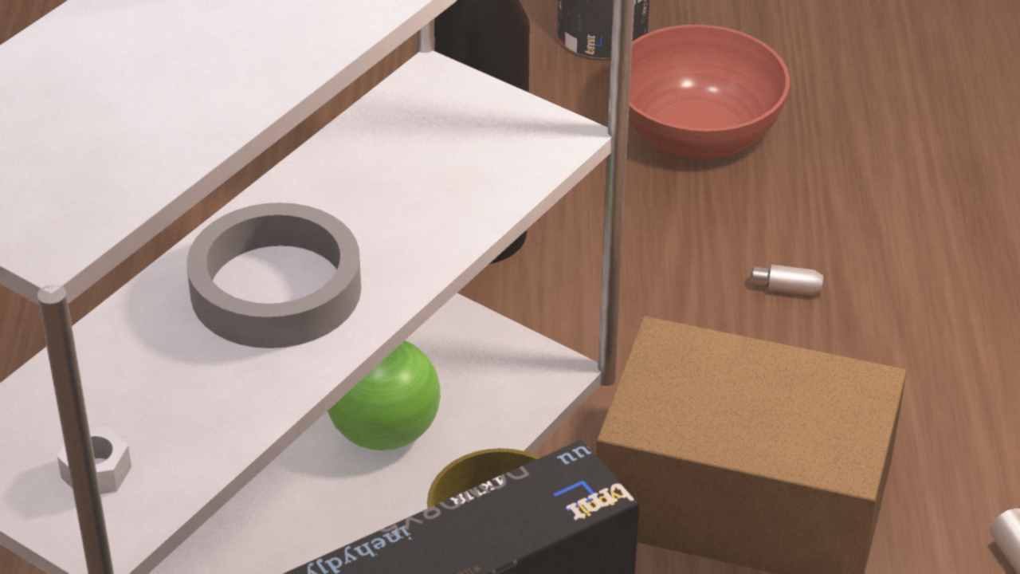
What's the distance from my viewpoint to the box near (752, 448)?
A: 0.30 metres
B: 1.39 metres
C: 0.64 metres
B
Is the bowl near (704, 90) less than 1.3 metres from the camera?
A: No
B: Yes
A
Is the point at (509, 432) or the point at (317, 122) the nearer one?
A: the point at (509, 432)
B: the point at (317, 122)
A
